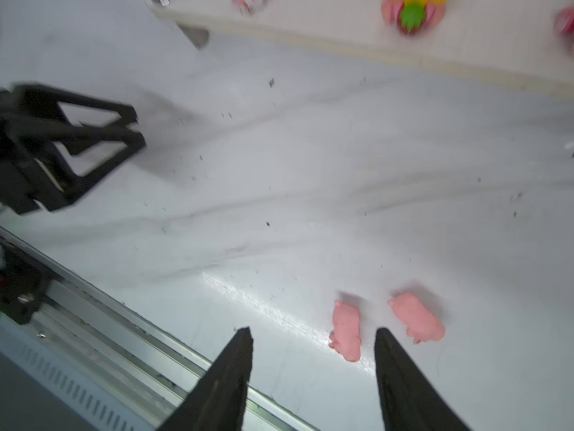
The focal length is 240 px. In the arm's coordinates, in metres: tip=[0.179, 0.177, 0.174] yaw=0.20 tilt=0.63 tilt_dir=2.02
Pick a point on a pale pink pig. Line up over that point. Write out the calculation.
Pale pink pig: pixel (424, 325)
Where the gripper would land: (337, 276)
Offset right in the image ≈ 0.077 m
Offset up in the image ≈ -0.033 m
Image right, in the arm's axes = (cos(yaw), sin(yaw)) = (cos(0.20), sin(0.20)) = (0.980, 0.199)
Image up, in the arm's axes = (-sin(yaw), cos(yaw)) = (-0.199, 0.980)
Move = offset right · image right + offset up · image up = 0.077 · (0.980, 0.199) + (-0.033) · (-0.199, 0.980) = (0.082, -0.017) m
Target = tip + move = (0.179, 0.177) + (0.082, -0.017) = (0.261, 0.160) m
Distance to move = √(0.082² + (-0.017)²) = 0.084 m
Already lined up (within 0.02 m)? 0.084 ≥ 0.02, so no
